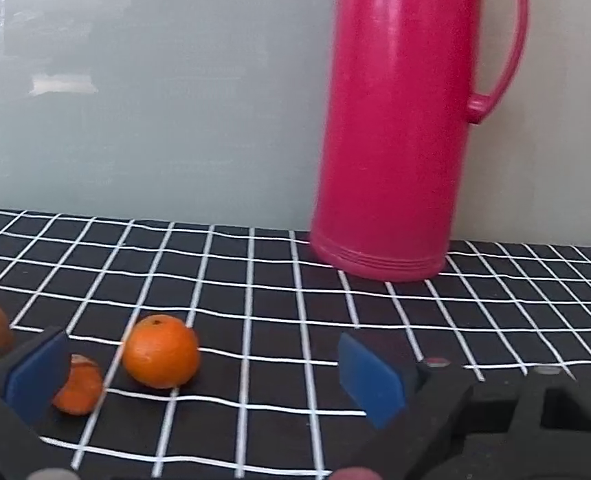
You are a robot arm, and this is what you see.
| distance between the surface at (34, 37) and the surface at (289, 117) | 10.8 in |
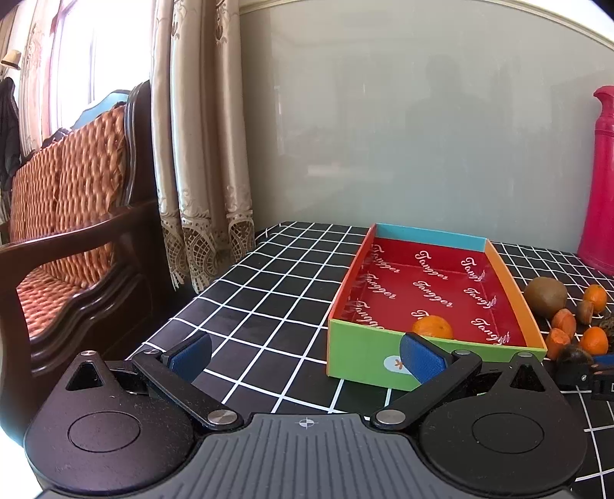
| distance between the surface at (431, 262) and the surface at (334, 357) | 9.6 in |
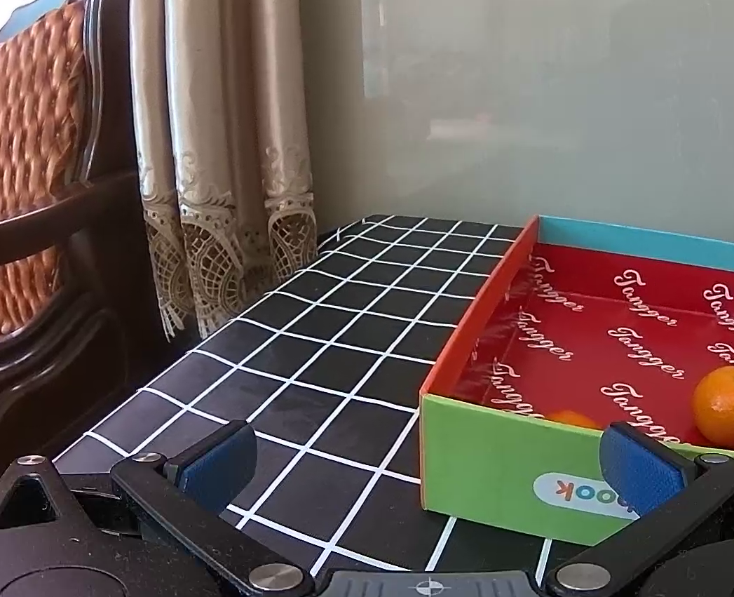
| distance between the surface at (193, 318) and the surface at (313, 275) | 10.2 in |
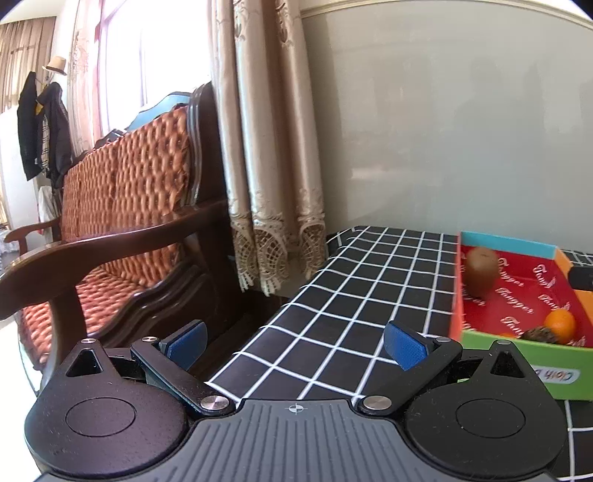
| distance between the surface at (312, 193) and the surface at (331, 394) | 18.0 in |
